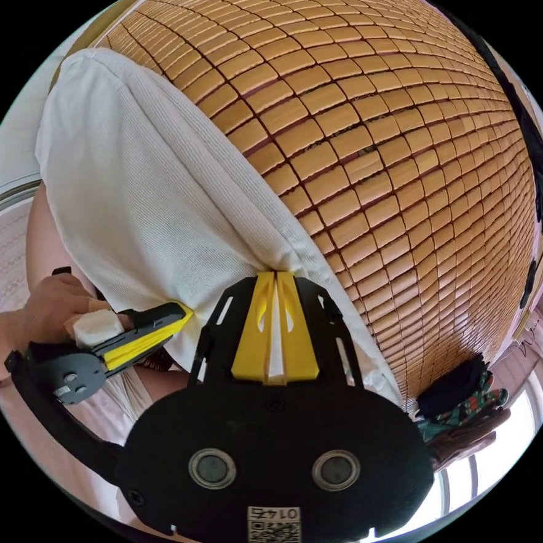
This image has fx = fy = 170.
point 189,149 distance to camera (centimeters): 10.5
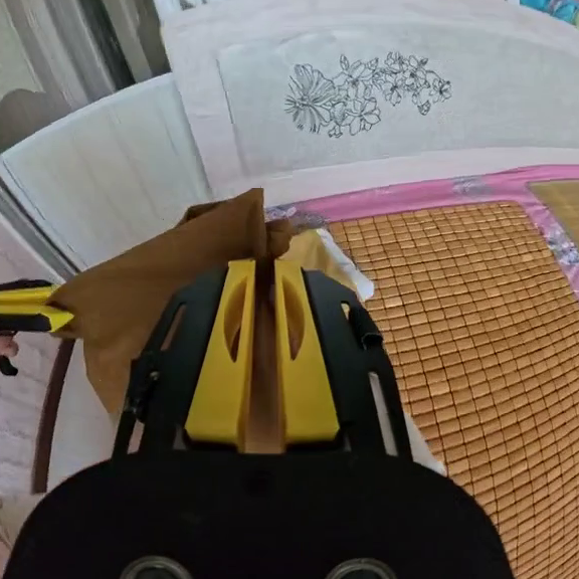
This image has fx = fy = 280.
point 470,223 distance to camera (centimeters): 69.3
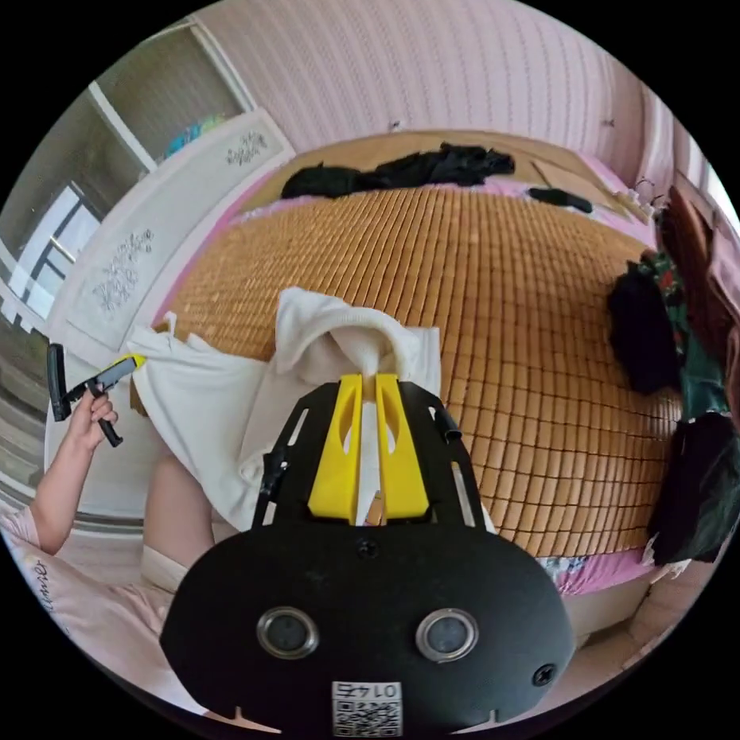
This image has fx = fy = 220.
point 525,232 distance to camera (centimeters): 41.7
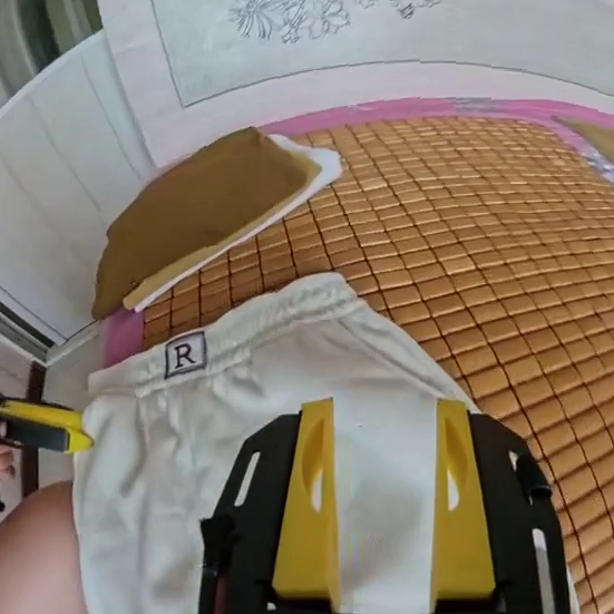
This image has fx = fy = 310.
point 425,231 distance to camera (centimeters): 40.2
